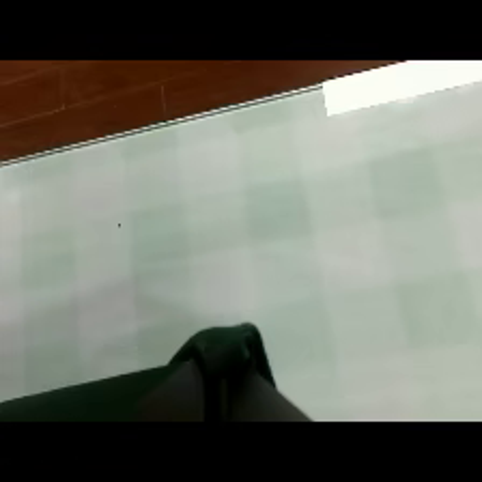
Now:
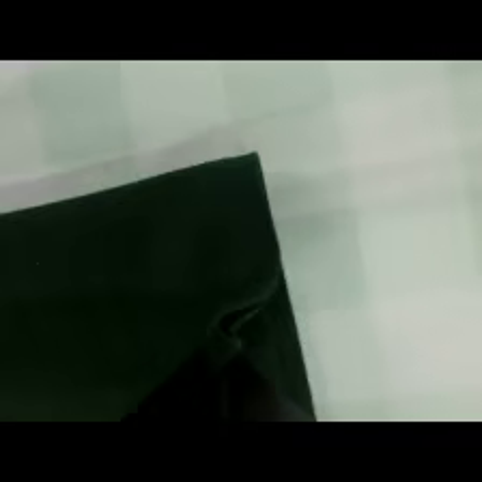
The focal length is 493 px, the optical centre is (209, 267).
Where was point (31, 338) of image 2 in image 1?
out of view
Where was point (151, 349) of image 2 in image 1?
out of view
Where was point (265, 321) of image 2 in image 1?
out of view
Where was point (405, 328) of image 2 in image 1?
out of view
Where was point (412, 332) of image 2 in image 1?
out of view
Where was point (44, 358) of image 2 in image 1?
out of view
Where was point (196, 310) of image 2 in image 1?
out of view
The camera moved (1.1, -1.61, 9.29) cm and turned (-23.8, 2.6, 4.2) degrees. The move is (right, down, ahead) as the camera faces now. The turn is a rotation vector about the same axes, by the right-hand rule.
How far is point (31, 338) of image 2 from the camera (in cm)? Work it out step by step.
Same point in image 1: out of view, so can't triangulate
Depth by eye: about 22.4 cm
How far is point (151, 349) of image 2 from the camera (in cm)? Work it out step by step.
Same point in image 1: out of view, so can't triangulate
Depth by eye: about 21.3 cm
